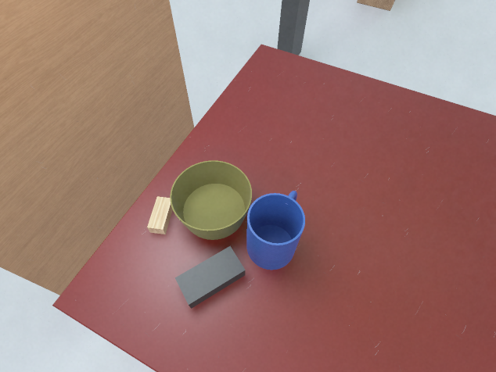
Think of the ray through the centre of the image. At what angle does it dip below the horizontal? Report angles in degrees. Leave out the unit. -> 58
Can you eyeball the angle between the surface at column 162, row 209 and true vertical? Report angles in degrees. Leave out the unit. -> 90
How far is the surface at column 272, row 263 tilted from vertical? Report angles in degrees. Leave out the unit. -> 0
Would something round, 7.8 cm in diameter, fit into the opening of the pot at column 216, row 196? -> Yes
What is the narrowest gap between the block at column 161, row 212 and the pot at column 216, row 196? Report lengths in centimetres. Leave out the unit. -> 1.6
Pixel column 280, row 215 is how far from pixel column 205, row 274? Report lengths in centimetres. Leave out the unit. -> 15.7
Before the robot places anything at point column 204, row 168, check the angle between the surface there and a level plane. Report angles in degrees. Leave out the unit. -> 81
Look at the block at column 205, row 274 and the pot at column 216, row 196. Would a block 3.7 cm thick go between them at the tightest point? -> No
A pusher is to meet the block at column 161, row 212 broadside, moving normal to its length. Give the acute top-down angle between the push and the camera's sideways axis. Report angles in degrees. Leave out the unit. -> 6
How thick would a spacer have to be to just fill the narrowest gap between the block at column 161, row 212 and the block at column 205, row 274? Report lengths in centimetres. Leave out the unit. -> 9.0
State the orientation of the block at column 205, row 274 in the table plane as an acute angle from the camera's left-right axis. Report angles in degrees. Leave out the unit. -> 32
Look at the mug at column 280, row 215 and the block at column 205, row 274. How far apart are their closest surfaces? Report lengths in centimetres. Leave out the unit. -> 2.3
